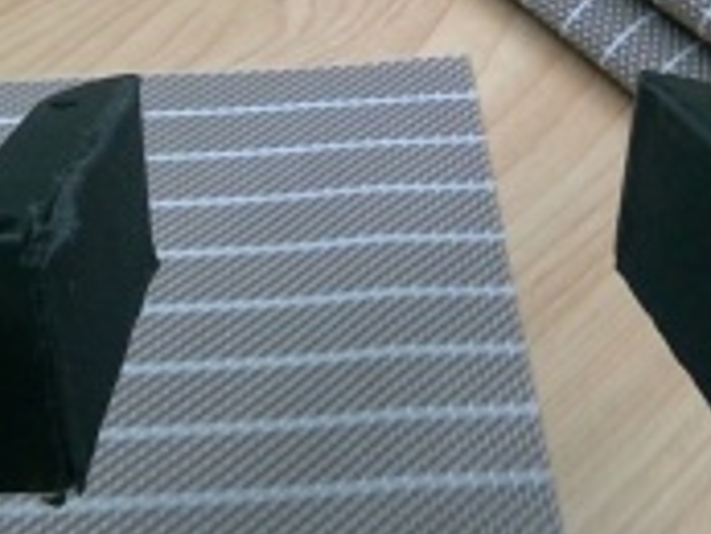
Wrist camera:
The spot at pixel (26,322) appears at a camera distance of 8 centimeters.
The camera sees the spot at pixel (314,527) at a depth of 16 centimeters.
In terms of distance to the camera, between the spot at pixel (544,141) and the spot at pixel (322,400) the larger belongs to the spot at pixel (544,141).
